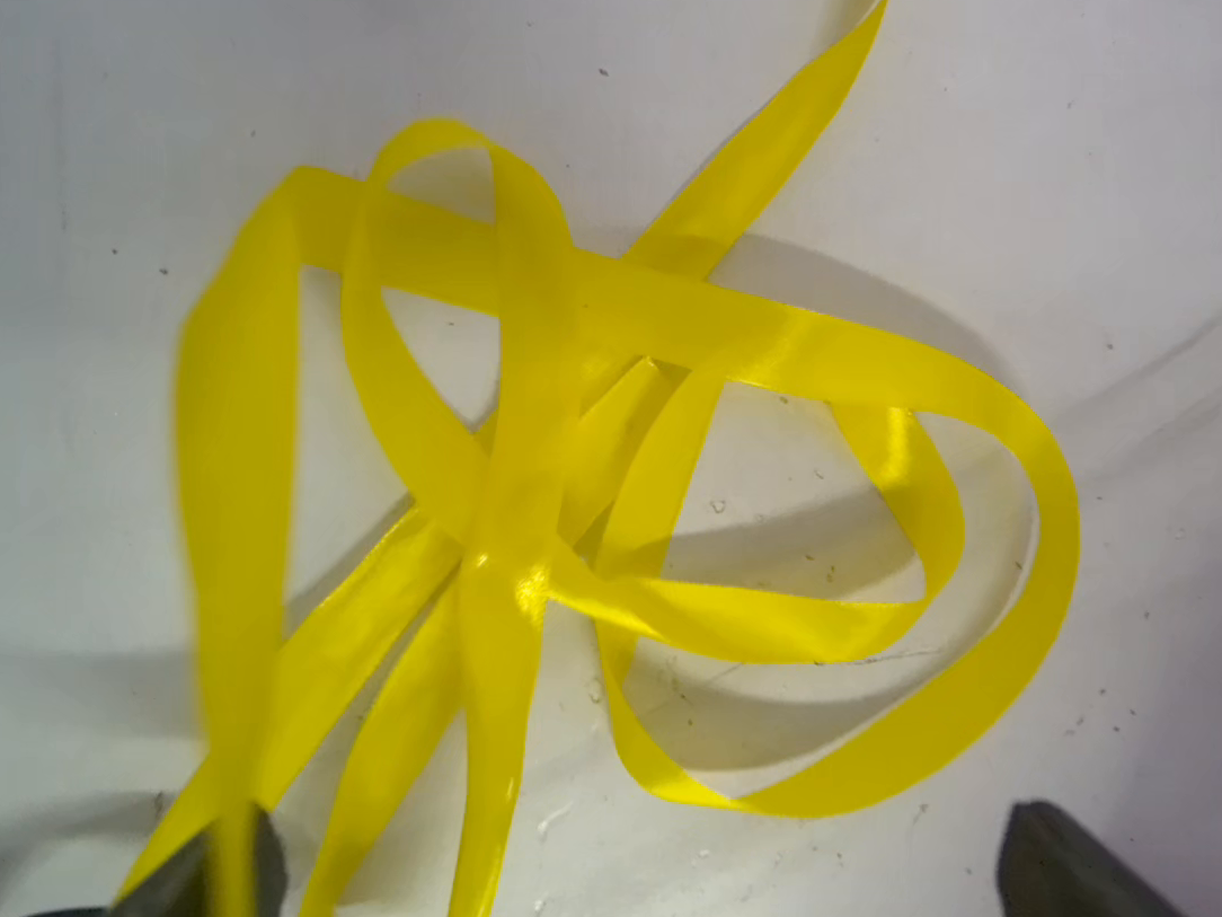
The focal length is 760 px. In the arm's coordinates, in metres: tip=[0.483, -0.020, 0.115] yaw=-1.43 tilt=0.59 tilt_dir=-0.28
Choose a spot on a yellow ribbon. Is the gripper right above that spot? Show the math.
Yellow ribbon: at (525, 452)
Where the gripper would land: (553, 661)
Error right in the picture ≈ -0.008 m
Error up in the picture ≈ 0.048 m
Picture right, in the arm's axes = (cos(yaw), sin(yaw)) = (cos(-1.43), sin(-1.43)) = (0.140, -0.990)
Picture up, in the arm's axes = (-sin(yaw), cos(yaw)) = (0.990, 0.140)
Move = error right × picture right + error up × picture up = -0.008 × (0.140, -0.990) + 0.048 × (0.990, 0.140) = (0.046, 0.015) m
Target = tip + move = (0.483, -0.020) + (0.046, 0.015) = (0.529, -0.005) m
Length of the move = √(0.046² + 0.015²) = 0.048 m
Lined up (within 0.02 m)? 0.048 ≥ 0.02, so no
